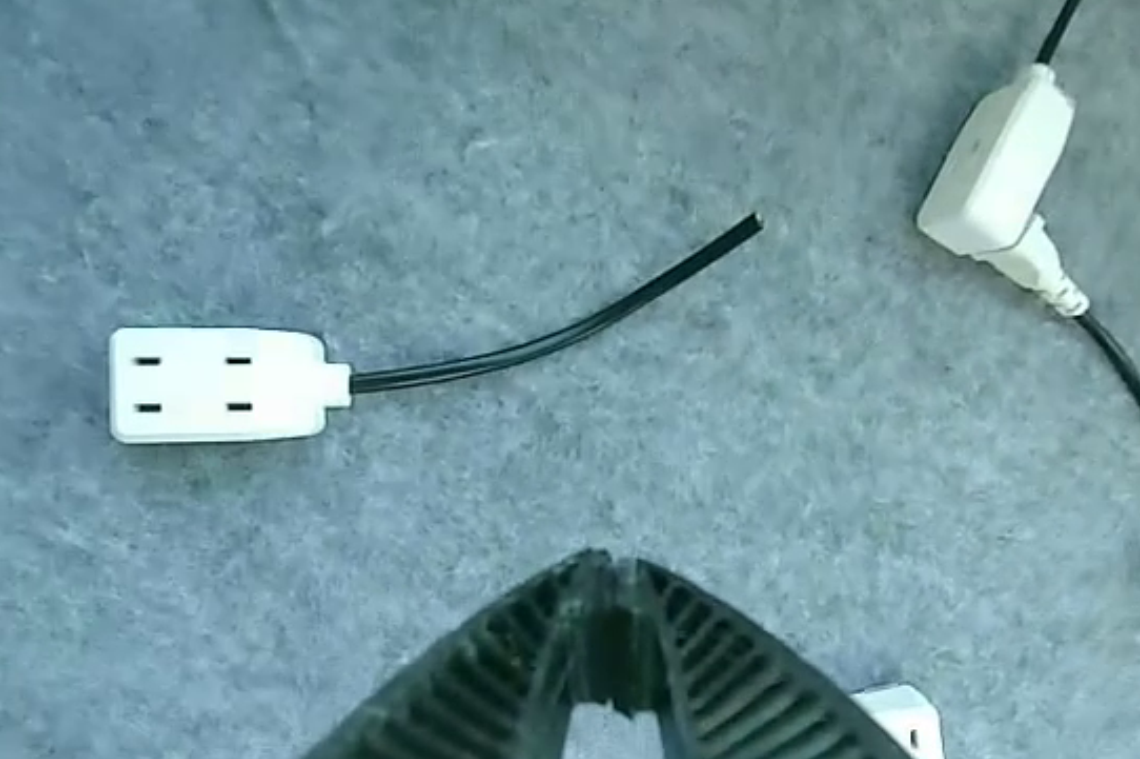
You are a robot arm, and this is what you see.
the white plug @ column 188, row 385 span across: 2.9 centimetres
